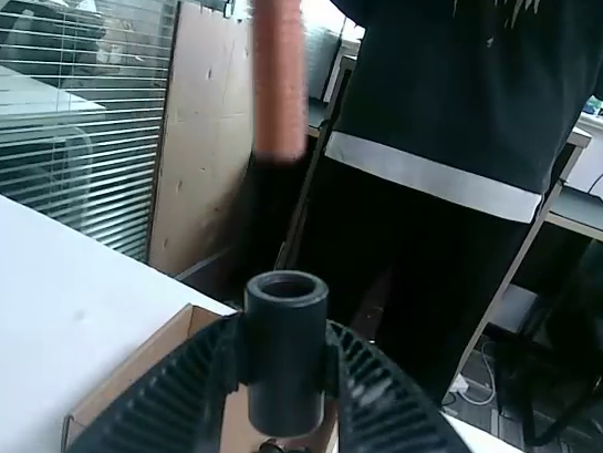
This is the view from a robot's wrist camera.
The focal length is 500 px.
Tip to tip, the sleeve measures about 5 centimetres.
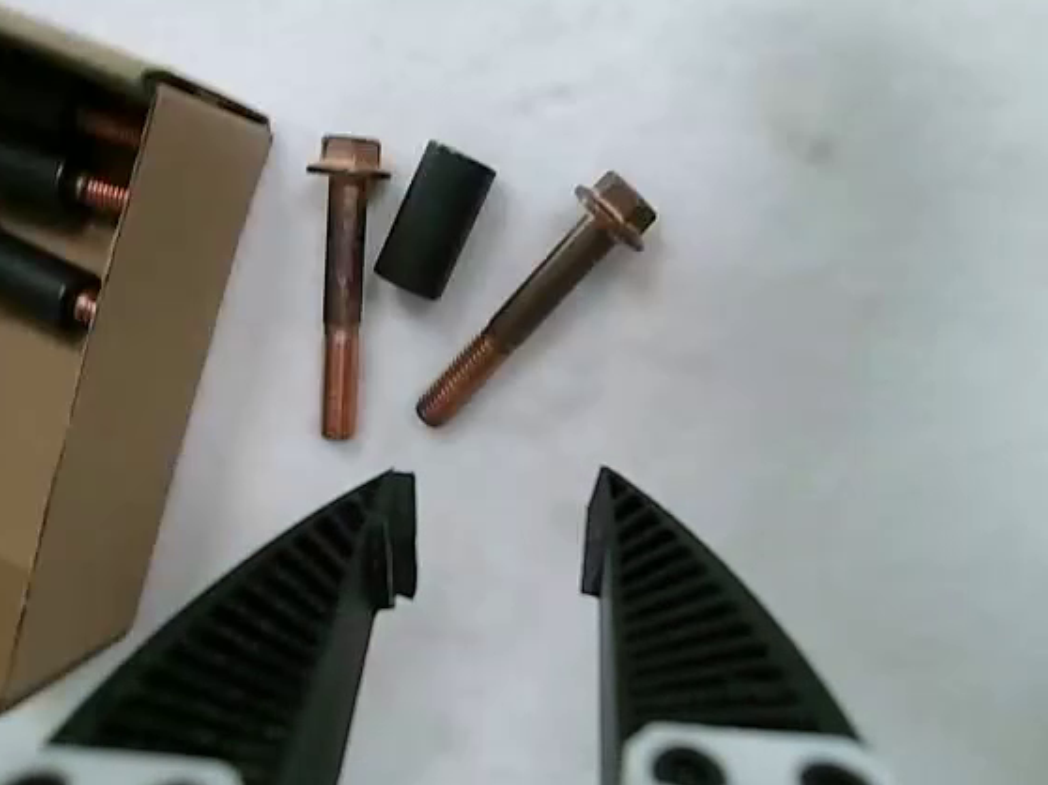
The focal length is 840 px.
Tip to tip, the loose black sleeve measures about 4 centimetres.
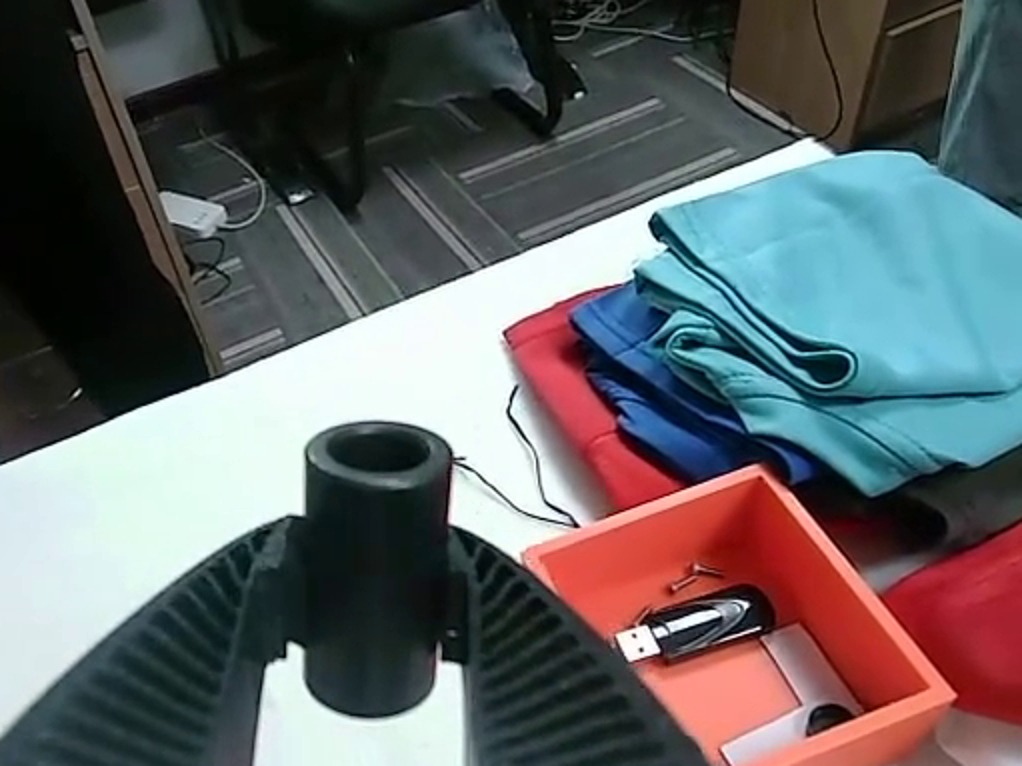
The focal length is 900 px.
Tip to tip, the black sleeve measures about 4 centimetres.
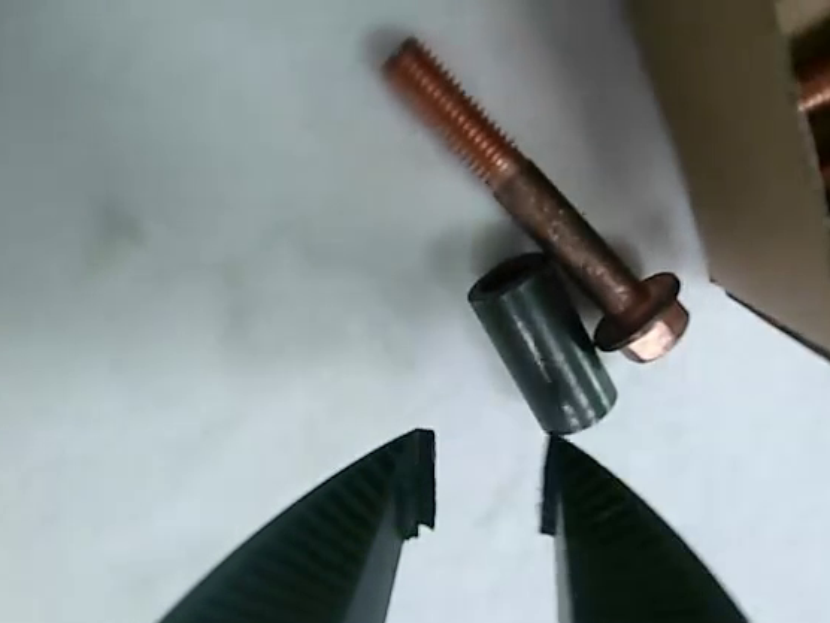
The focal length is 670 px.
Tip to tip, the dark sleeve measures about 4 centimetres.
